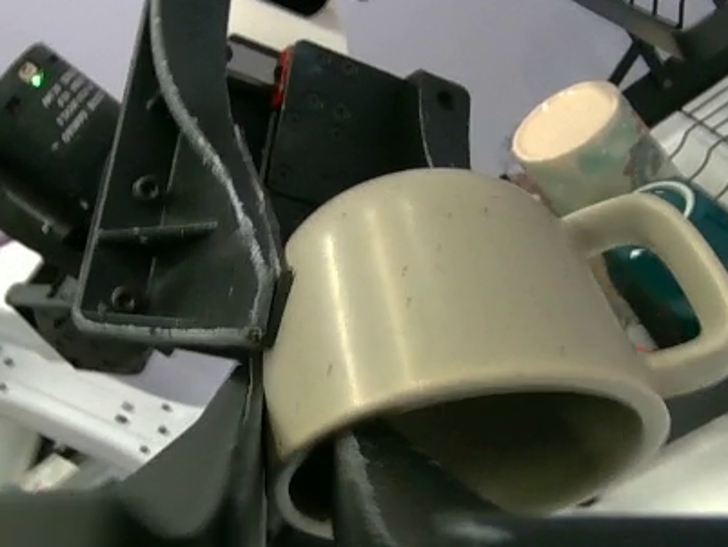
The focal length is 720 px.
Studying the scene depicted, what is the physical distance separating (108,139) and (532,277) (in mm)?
191

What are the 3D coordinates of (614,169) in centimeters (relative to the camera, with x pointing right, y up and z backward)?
(15.3, 6.3, -45.1)

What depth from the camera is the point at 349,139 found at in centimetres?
22.3

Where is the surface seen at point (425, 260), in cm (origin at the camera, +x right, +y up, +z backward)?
(0.9, 0.2, -10.8)

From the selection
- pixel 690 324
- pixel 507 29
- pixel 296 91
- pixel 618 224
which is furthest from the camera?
pixel 507 29

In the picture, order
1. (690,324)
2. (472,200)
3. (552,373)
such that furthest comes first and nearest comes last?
(690,324), (472,200), (552,373)

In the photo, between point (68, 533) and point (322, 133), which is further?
point (322, 133)

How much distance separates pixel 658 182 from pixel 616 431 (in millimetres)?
333

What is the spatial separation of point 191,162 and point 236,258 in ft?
0.17

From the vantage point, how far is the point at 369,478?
8.3 cm

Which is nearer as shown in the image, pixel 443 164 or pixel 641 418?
pixel 641 418

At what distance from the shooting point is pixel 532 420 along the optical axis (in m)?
0.15

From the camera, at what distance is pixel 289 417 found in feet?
0.35

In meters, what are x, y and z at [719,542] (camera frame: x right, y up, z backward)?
(0.016, -0.012, -0.034)

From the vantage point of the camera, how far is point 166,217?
181 mm

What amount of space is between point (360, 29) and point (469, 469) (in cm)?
57.4

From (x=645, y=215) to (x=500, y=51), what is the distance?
1.925 ft

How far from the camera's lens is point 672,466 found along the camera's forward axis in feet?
1.49

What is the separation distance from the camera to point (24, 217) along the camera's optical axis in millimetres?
250

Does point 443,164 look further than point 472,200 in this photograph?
Yes

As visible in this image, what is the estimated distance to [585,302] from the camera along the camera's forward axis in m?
0.11

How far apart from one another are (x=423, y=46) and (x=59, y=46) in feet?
1.09

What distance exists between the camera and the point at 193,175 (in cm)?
17.0
